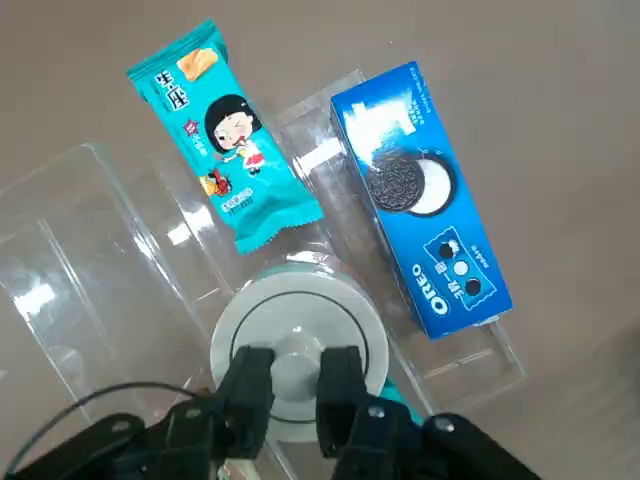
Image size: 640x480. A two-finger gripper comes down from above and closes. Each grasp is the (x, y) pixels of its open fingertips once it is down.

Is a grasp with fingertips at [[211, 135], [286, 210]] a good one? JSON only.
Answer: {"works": false, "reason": "too_narrow"}

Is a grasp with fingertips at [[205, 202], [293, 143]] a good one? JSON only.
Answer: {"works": true}

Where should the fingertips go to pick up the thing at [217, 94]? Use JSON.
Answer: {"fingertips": [[186, 178], [284, 120]]}

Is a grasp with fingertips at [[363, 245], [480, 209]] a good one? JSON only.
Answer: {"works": true}

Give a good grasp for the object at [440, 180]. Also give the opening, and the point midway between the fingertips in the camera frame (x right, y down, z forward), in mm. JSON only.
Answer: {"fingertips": [[360, 238], [466, 177]], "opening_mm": 90, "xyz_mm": [66, -26, 282]}

